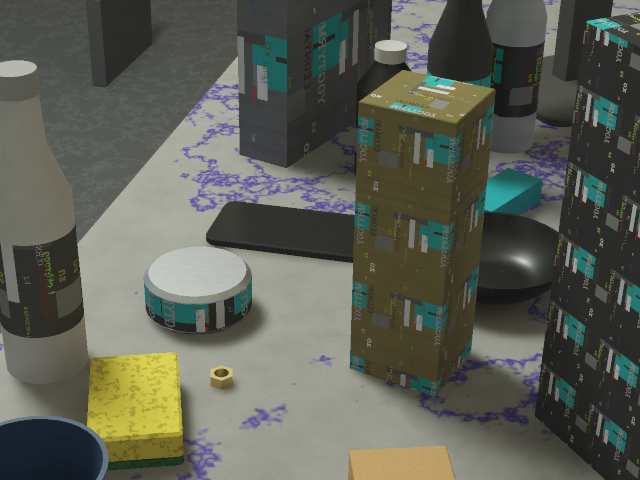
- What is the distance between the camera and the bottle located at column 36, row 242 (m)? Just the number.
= 0.802
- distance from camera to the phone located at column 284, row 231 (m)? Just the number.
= 1.047
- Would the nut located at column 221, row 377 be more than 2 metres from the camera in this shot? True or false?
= false
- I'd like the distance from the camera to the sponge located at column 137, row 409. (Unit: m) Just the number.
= 0.790
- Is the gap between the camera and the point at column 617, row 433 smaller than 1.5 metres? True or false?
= true
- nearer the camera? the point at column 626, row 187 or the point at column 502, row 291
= point at column 626, row 187
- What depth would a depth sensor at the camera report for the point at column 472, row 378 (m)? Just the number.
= 0.872
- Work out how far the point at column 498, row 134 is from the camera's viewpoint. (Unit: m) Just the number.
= 1.208
